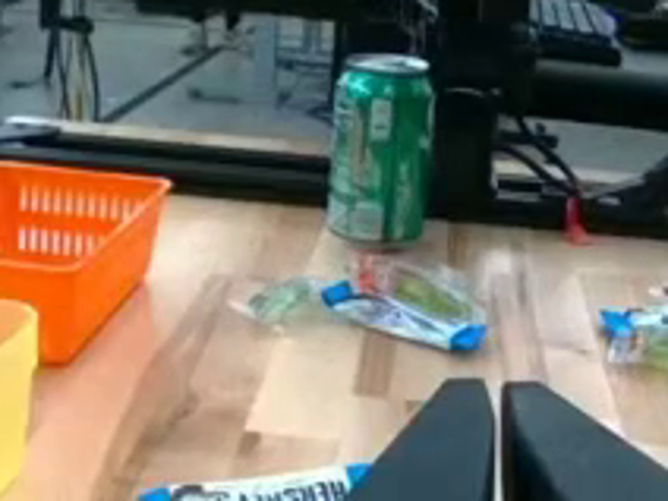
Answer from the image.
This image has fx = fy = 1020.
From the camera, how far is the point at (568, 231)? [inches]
Around 28.3 in.
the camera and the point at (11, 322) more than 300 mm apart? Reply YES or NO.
YES.
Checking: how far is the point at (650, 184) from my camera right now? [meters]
Roughly 0.724 m from the viewpoint.
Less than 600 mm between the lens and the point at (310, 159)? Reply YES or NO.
NO.
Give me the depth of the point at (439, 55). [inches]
About 27.3 in from the camera.
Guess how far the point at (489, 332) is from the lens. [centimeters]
I'd say 56.5 cm.
